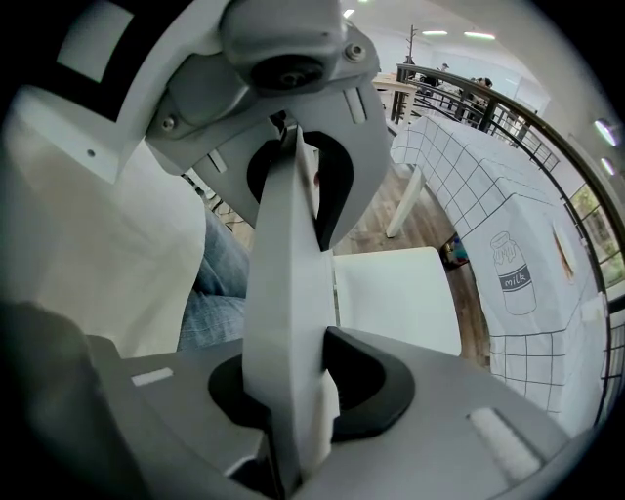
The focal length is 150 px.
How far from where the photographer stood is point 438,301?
406 millimetres

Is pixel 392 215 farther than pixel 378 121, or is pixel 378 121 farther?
pixel 392 215

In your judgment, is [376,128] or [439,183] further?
[439,183]

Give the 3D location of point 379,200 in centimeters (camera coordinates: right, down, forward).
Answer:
(52.2, -40.9, 106.4)

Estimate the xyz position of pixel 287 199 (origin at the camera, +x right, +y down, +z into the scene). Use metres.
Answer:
(-0.014, -0.029, 0.077)

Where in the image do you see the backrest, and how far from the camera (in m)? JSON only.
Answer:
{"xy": [284, 234], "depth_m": 0.068}

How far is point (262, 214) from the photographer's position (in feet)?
0.25

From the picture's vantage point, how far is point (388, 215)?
1.01 meters

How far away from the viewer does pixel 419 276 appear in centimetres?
45.1

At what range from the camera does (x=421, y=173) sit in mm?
470

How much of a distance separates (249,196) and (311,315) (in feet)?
0.24

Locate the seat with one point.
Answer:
(396, 292)

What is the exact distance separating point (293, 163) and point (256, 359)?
0.354ft

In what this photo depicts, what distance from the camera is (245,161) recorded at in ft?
0.20

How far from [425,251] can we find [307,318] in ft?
1.95

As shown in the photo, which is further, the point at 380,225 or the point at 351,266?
the point at 380,225

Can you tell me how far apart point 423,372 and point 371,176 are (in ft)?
0.31

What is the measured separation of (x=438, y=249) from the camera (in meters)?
0.87

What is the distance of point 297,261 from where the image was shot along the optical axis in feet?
0.22
